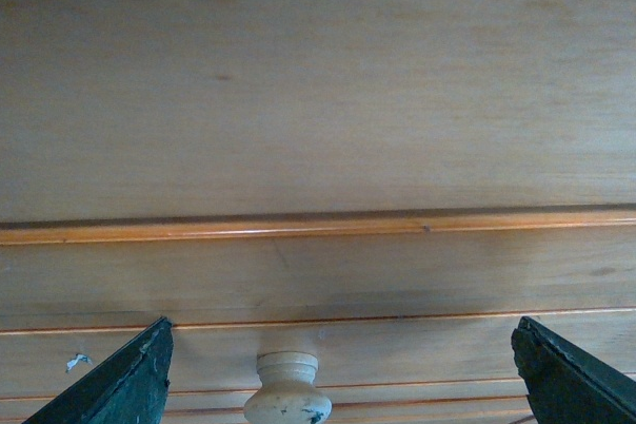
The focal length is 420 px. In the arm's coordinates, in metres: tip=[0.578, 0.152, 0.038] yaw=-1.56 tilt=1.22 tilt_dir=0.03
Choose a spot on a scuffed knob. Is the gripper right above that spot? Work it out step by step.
Scuffed knob: pixel (286, 400)
Where the gripper would land: (332, 324)
Error right in the image ≈ -0.011 m
Error up in the image ≈ -0.011 m
Image right, in the arm's axes = (cos(yaw), sin(yaw)) = (cos(-1.56), sin(-1.56)) = (0.011, -1.000)
Image up, in the arm's axes = (-sin(yaw), cos(yaw)) = (1.000, 0.011)
Move = error right · image right + error up · image up = -0.011 · (0.011, -1.000) + (-0.011) · (1.000, 0.011) = (-0.011, 0.011) m
Goal = tip + move = (0.578, 0.152) + (-0.011, 0.011) = (0.567, 0.163) m
Distance to move = √((-0.011)² + 0.011²) = 0.016 m
Lined up (within 0.02 m)? 0.016 < 0.02, so yes
